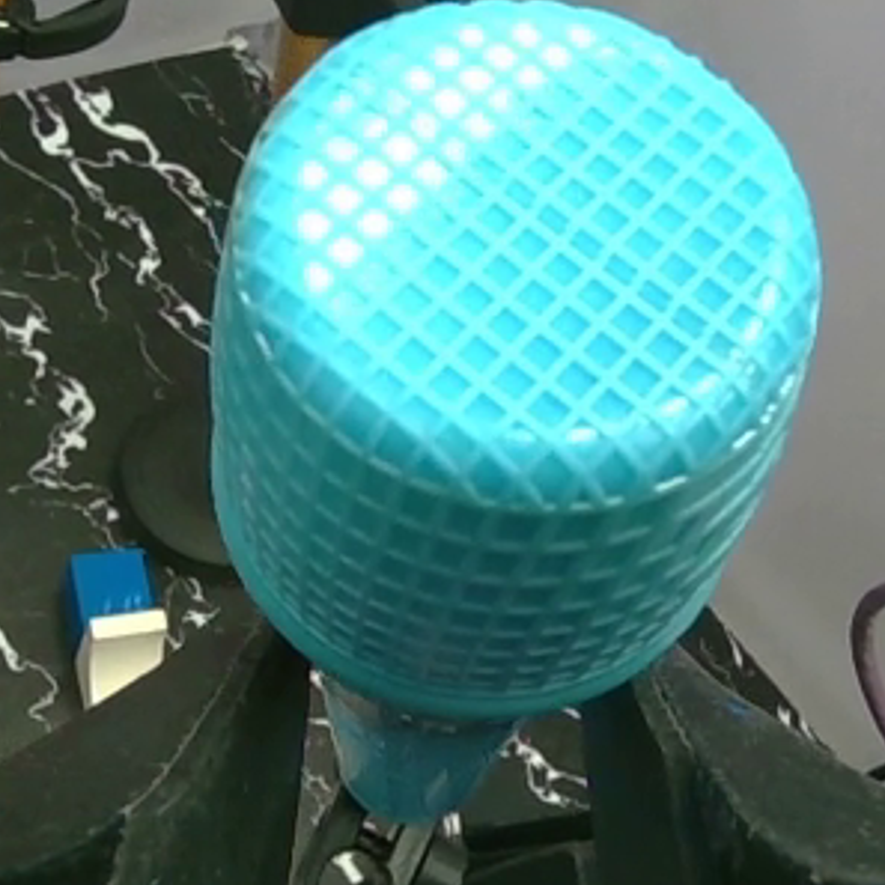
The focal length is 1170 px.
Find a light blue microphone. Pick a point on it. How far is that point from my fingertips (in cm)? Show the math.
Where the fingertips would meet: at (446, 611), depth ≈ 14.9 cm
Light blue microphone: at (519, 278), depth ≈ 7.0 cm
Forward = object depth - fingertip depth = 7.0 - 14.9 = -7.9 cm
Right of the fingertips ≈ 0.5 cm
Down from the fingertips ≈ -2.9 cm
Total distance = √(forward² + right² + down²) = √((-7.9)² + 0.5² + (-2.9)²) = 8.4 cm
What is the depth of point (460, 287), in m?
0.069
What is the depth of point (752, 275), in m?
0.072
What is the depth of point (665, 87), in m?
0.075
